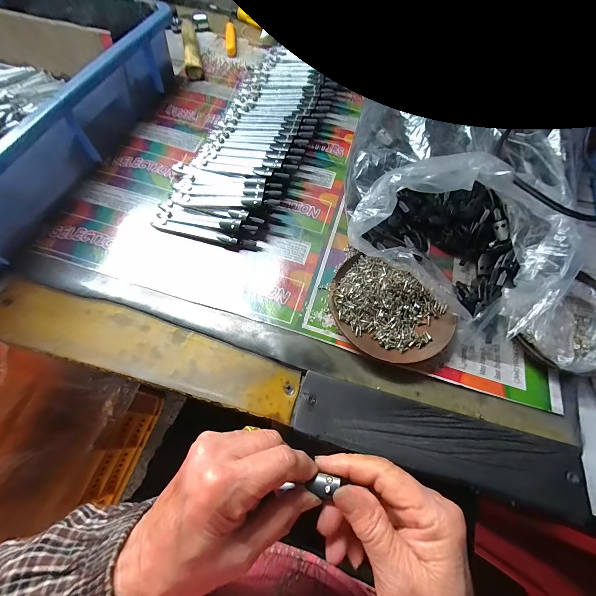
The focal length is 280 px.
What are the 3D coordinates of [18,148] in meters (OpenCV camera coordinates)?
(-0.241, -0.129, 0.246)

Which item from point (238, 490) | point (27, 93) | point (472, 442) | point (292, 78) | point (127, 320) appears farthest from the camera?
point (292, 78)

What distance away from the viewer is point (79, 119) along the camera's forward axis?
286 millimetres

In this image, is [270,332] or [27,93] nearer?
[270,332]

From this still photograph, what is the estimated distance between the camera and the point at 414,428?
229 millimetres

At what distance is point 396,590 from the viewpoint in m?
0.152

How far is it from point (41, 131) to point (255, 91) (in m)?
0.256

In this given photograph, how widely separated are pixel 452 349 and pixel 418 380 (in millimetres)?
47

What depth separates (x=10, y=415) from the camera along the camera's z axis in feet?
1.366

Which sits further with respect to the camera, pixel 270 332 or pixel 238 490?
pixel 270 332

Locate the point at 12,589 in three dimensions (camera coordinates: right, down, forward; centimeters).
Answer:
(-14.8, 15.2, 14.8)

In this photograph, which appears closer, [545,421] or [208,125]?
[545,421]

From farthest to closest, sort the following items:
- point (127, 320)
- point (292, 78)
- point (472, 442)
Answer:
point (292, 78) → point (127, 320) → point (472, 442)

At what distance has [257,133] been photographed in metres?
0.344

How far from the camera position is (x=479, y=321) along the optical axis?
0.879ft

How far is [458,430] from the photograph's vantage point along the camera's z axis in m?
0.230

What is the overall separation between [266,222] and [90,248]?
0.595 ft

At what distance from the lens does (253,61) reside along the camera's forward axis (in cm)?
44.1

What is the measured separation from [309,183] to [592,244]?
1.118 ft

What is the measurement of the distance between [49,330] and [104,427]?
41.7cm

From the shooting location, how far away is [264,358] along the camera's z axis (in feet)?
0.829

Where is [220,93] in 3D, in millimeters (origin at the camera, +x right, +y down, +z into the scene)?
(-111, -294, 410)

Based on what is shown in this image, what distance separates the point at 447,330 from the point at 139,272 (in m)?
0.309
